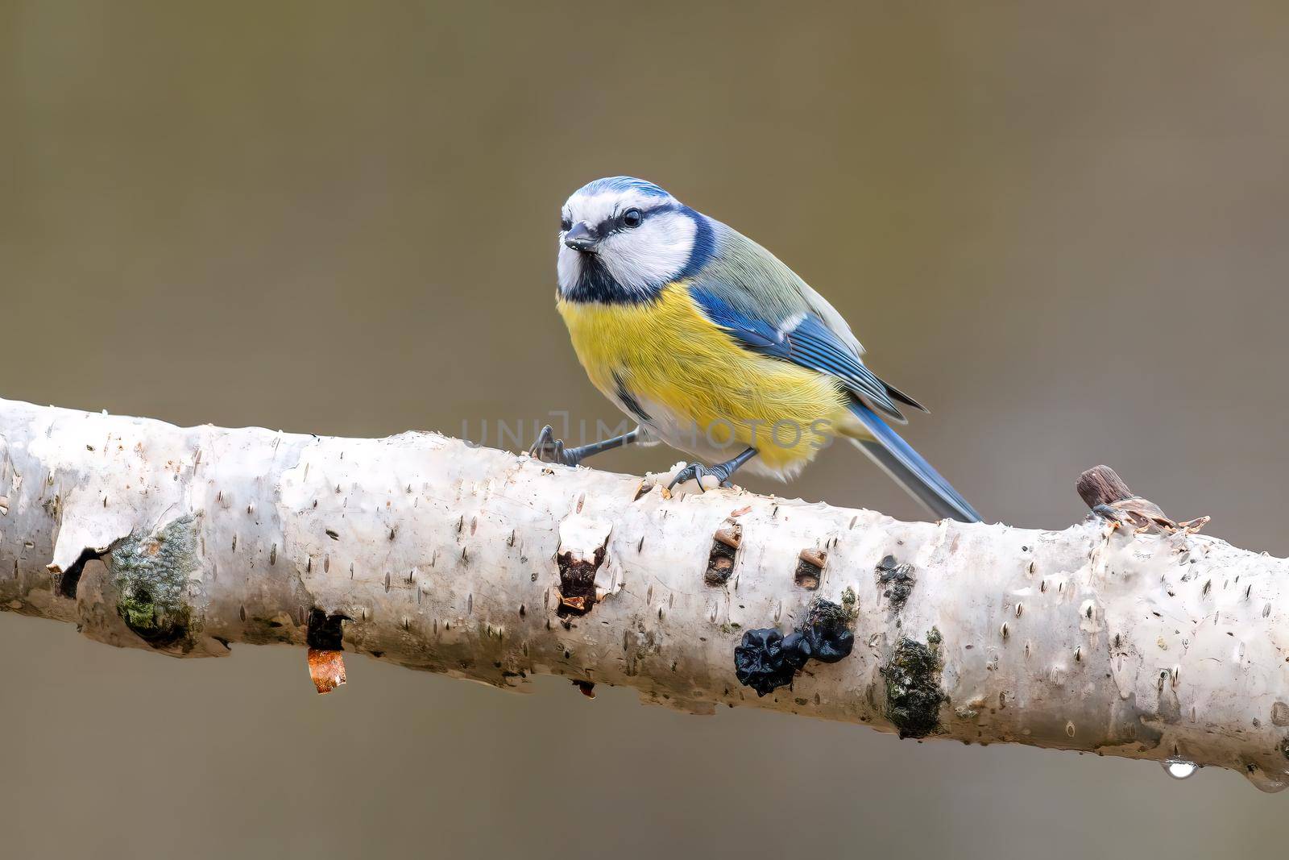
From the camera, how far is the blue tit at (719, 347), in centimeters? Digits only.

33.7

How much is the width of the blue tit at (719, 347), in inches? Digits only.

2.3

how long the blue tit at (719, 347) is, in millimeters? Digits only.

105

